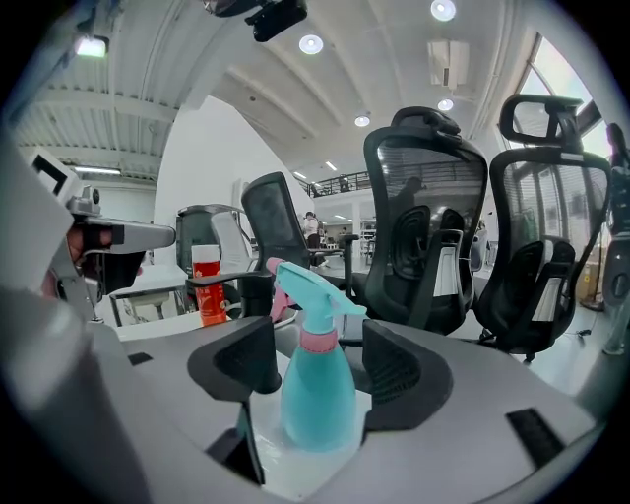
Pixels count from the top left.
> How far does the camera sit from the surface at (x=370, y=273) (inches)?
Looks like 19.8 inches.
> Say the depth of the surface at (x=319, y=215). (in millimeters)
6583 millimeters or so.
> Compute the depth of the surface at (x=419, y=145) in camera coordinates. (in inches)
That's 14.0 inches.
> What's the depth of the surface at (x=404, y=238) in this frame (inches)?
About 18.2 inches from the camera.
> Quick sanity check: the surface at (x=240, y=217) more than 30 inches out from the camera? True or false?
true
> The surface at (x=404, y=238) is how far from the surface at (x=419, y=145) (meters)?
The distance is about 0.311 meters.
